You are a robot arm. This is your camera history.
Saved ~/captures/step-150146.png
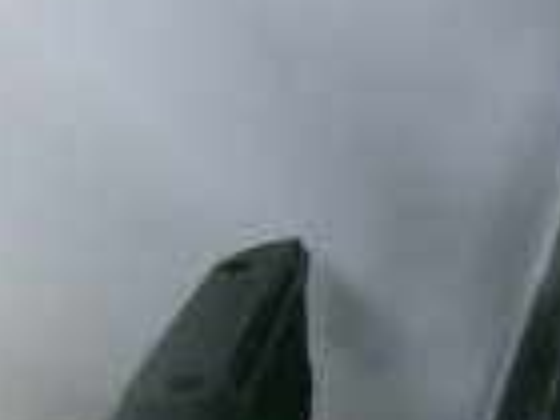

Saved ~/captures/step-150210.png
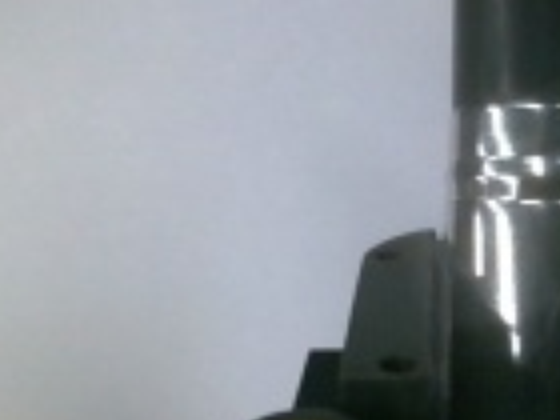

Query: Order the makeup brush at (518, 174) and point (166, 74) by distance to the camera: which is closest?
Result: The makeup brush at (518, 174)
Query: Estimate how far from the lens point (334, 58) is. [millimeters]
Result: 265 millimetres
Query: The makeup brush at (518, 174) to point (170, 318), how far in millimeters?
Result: 164 millimetres
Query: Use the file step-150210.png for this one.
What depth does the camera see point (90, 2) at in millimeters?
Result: 320 millimetres
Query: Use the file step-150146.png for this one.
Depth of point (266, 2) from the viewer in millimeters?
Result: 114 millimetres
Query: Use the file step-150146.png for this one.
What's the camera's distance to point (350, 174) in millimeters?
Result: 114 millimetres
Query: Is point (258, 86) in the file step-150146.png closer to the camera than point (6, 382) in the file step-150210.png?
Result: Yes
